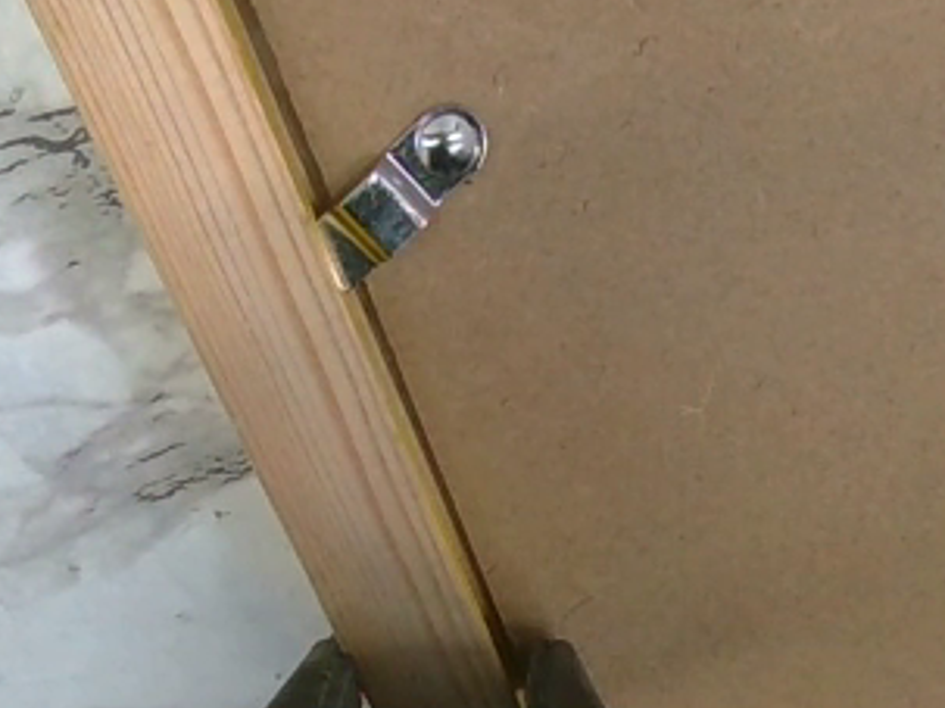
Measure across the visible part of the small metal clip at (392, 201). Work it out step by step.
True size ≈ 2.1 cm
Edge pixels: (332, 263), (475, 119)
Apparent size = sqrt((475 - 332)^2 + (263 - 119)^2) = 203 px
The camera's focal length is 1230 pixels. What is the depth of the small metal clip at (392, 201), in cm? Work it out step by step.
Distance = focal length * true size / apparent size = 1230 * 2.1 / 203 = 12.7 cm
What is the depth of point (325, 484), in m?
0.127
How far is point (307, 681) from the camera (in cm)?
12.5
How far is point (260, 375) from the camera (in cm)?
12.2
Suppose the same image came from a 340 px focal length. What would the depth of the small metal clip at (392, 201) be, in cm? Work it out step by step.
Distance = focal length * true size / apparent size = 340 * 2.1 / 203 = 3.5 cm
